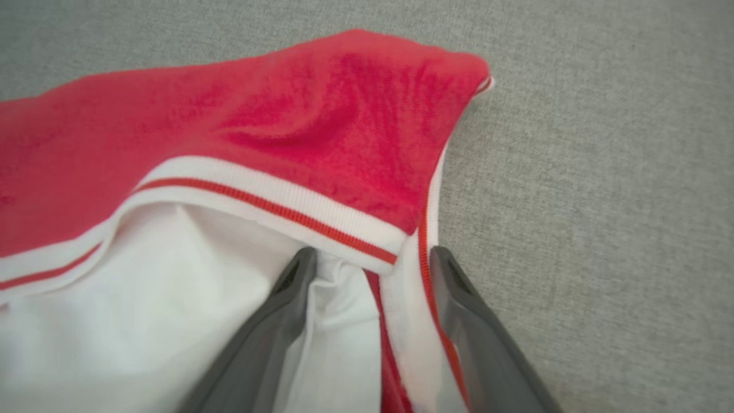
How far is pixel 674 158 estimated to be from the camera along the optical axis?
104 millimetres

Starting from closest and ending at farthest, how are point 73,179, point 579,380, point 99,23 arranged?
point 579,380
point 73,179
point 99,23

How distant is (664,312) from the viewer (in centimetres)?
9.0

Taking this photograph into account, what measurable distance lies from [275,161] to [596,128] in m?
0.121

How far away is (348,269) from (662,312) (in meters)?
0.106

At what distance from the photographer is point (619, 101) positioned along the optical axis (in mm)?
111

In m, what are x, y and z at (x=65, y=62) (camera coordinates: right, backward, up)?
(-0.144, -0.127, 0.069)

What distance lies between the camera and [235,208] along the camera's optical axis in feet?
0.281

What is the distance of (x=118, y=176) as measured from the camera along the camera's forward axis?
0.106 meters

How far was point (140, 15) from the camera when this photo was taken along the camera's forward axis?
13.2cm

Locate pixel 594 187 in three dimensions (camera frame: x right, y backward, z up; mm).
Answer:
(83, -101, 7)

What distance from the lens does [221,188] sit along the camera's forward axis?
0.281 ft

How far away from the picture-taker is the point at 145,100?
10.9 centimetres

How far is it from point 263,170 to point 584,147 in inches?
4.59

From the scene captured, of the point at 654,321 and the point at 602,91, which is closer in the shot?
the point at 654,321

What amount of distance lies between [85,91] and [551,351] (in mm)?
198

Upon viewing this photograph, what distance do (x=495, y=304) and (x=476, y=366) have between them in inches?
1.27

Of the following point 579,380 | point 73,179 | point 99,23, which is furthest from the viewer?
point 99,23

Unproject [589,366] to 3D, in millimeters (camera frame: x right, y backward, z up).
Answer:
(71, -86, -51)

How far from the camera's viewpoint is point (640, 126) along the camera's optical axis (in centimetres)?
10.8

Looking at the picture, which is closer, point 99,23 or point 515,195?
point 515,195

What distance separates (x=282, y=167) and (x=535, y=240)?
3.46 inches

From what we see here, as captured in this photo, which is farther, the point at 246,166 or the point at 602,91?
the point at 602,91
